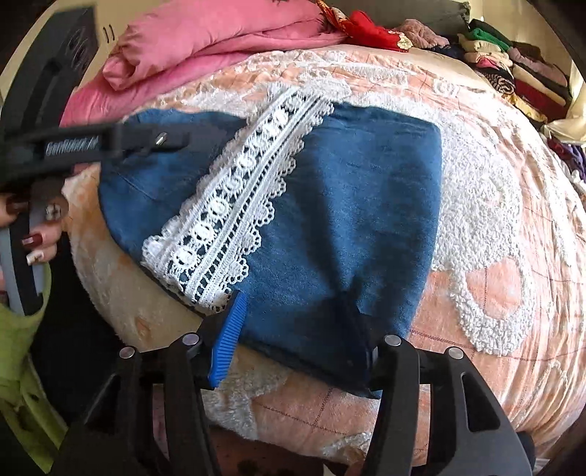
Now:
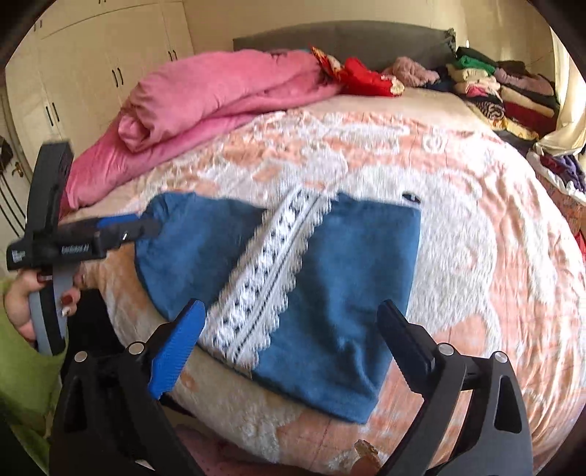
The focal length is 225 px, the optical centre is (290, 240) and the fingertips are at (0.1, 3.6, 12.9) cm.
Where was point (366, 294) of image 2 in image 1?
[381, 208]
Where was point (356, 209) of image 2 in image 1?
[364, 115]
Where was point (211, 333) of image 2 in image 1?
[166, 256]
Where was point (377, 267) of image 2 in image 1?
[394, 177]
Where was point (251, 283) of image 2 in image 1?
[224, 189]
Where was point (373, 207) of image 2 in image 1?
[385, 115]
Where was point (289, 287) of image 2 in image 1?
[276, 192]
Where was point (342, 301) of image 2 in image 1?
[350, 214]
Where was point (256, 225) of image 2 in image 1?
[239, 128]
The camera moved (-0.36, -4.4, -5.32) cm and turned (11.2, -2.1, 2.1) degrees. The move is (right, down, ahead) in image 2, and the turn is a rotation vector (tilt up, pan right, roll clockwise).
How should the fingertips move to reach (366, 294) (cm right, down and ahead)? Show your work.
Same point in image 1: (381, 208)
Lens distortion: too large to triangulate
Depth ≈ 17.6 cm
Right of the camera ≈ 6.3 cm
Down from the camera ≈ 4.5 cm
From the fingertips = (right, down, depth) - fingertips = (6.3, 4.5, 17.6) - (0.1, 3.6, 12.9) = (6.2, 0.9, 4.7) cm
If I closed now, would that point be between the fingertips? no
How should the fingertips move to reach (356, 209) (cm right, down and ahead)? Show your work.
Same point in image 1: (364, 115)
Lens distortion: too large to triangulate
Depth ≈ 24.3 cm
Right of the camera ≈ 7.4 cm
Down from the camera ≈ -3.5 cm
From the fingertips = (right, down, depth) - fingertips = (7.4, -3.5, 24.3) - (0.1, 3.6, 12.9) = (7.3, -7.1, 11.4) cm
If I closed now, would that point be between the fingertips? no
